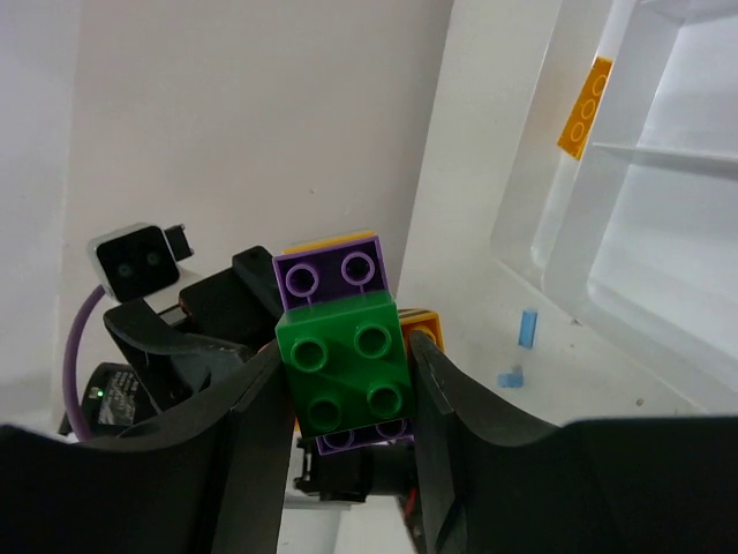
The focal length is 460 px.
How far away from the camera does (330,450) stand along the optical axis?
0.439 feet

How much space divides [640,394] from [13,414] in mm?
981

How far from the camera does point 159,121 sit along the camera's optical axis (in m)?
0.716

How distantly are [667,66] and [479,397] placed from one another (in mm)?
286

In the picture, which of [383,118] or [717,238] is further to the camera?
[383,118]

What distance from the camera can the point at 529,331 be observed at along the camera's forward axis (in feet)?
1.253

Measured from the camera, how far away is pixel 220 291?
0.286 meters

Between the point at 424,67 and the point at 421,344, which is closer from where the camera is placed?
the point at 421,344

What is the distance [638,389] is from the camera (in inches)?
10.59

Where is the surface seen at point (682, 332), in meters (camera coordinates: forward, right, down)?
(0.243, 0.167, 0.028)

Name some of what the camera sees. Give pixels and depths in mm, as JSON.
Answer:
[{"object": "green brick", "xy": [346, 371], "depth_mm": 120}]

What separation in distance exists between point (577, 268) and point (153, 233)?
0.284 m

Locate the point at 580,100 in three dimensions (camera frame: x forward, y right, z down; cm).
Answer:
(32.0, 14.8, -12.7)

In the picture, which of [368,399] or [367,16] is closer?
[368,399]

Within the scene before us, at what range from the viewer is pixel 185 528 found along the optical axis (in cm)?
6.0

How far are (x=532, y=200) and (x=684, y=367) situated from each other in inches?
7.17

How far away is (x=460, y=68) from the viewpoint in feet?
2.055

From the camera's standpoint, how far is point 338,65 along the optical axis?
0.750 meters
